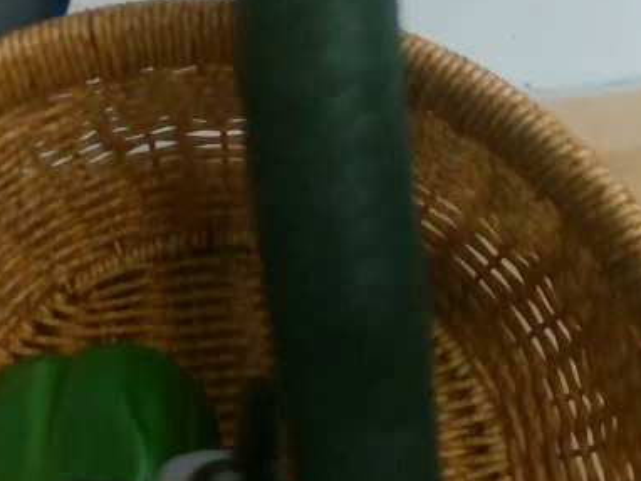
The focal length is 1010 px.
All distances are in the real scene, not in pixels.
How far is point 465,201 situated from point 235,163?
7.5cm

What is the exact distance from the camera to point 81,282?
0.323 metres

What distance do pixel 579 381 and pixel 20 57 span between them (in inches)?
6.71

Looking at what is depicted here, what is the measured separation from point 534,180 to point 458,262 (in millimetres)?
46

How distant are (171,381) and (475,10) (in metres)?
0.175

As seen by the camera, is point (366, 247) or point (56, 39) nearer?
point (366, 247)

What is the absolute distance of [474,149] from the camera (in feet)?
0.867

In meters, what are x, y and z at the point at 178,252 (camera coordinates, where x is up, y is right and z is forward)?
(-0.004, -0.045, 0.322)

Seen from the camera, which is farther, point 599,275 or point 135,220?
point 135,220

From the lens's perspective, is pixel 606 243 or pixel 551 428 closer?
pixel 606 243

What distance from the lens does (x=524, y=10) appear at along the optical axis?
35.2 centimetres

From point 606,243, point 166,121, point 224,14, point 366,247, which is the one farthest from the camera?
point 166,121

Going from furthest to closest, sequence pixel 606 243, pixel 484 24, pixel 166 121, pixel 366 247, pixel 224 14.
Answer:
pixel 484 24 > pixel 166 121 > pixel 224 14 > pixel 606 243 > pixel 366 247

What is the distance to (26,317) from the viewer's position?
32.2 centimetres

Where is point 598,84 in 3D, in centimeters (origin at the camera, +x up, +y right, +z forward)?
(5.2, 9.2, 33.9)

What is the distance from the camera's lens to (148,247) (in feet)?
1.059

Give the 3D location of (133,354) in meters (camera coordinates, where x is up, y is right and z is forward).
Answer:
(-0.030, -0.048, 0.263)

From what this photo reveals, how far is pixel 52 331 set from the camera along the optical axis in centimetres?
32.2

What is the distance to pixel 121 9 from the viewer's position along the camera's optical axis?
267mm

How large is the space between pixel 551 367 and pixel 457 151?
6.4 centimetres

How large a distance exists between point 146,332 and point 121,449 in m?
0.074

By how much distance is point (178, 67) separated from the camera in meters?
0.283

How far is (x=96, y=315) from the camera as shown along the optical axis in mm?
320
